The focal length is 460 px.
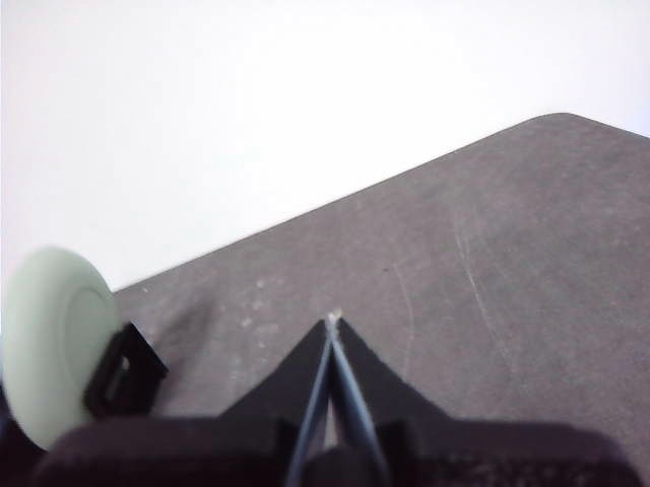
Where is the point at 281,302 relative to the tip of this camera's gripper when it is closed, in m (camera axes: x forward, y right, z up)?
(0.446, -0.065, -0.051)

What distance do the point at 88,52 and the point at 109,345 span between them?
1.452 feet

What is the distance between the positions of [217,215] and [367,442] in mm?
752

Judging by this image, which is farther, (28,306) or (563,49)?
(563,49)

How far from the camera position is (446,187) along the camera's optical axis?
0.686m

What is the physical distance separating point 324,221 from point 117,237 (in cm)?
36.1

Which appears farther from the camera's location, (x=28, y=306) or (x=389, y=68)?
(x=389, y=68)

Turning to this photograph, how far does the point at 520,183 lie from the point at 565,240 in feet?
0.520

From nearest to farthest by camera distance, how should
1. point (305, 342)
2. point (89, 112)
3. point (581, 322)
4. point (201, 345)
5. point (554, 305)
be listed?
1. point (305, 342)
2. point (581, 322)
3. point (554, 305)
4. point (201, 345)
5. point (89, 112)

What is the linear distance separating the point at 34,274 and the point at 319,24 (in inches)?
20.54

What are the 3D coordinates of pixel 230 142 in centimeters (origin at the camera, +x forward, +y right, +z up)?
(74.9, -16.9, 16.3)

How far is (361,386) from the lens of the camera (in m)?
0.089

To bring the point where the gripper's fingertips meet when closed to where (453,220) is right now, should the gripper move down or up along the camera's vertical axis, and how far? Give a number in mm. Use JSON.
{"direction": "up", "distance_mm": 54}

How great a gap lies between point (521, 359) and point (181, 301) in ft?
1.627

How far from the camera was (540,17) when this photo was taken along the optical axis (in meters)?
0.725

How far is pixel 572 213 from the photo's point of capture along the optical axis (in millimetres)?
507

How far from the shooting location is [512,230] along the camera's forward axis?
524 millimetres

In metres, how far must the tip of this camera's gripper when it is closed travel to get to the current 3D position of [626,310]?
0.333

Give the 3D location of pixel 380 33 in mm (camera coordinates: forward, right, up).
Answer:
(711, 73, 322)

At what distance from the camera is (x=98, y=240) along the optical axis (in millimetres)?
791

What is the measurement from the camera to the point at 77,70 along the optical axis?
26.57 inches

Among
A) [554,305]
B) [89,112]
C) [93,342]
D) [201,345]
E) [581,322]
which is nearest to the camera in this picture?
[581,322]

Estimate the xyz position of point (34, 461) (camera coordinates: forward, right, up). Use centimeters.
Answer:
(47.7, -31.3, -23.0)

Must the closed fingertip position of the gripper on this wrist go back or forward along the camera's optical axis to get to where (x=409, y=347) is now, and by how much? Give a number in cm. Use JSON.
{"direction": "forward", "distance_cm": 29.2}

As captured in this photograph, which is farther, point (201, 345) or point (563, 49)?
point (563, 49)

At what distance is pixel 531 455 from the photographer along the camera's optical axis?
2.08 inches

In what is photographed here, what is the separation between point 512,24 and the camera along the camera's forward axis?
0.725 meters
